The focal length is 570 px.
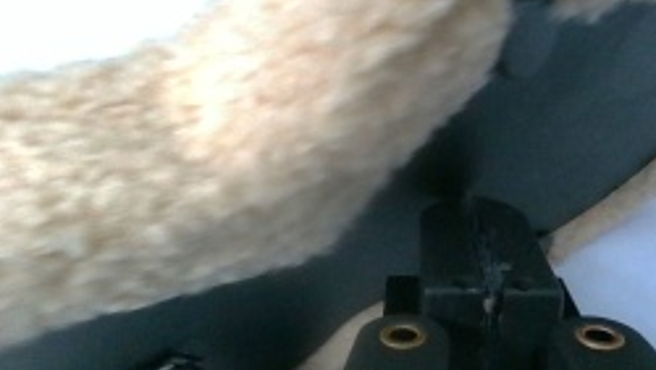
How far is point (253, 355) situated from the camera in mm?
102

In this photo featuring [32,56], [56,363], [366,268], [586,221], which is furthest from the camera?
[32,56]

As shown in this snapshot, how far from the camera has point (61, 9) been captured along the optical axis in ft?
1.03

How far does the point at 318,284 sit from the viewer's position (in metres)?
0.10

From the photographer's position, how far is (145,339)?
0.08 m

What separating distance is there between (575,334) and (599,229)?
96 mm

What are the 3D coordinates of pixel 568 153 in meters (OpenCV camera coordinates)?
(0.046, -0.006, 0.103)

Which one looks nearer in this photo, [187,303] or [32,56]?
[187,303]

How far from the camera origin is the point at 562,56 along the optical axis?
0.261ft

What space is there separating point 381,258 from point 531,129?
3.5 cm

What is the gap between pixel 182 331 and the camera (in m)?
0.09

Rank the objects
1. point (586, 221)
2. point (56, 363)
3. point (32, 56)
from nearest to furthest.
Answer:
point (56, 363)
point (586, 221)
point (32, 56)

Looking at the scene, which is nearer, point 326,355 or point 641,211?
point 326,355

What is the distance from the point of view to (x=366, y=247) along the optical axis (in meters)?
0.10

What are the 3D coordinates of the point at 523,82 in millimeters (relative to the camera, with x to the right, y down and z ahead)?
(29, -15, 81)

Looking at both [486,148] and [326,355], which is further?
[326,355]

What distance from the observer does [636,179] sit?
0.14m

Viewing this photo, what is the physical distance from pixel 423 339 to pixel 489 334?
1.2 cm

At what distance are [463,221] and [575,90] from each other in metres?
0.03

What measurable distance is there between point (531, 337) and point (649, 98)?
5.0 cm

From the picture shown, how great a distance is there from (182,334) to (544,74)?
65 millimetres

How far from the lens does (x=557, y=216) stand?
142mm

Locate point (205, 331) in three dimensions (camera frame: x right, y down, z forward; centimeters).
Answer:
(-1.8, 2.2, 8.9)
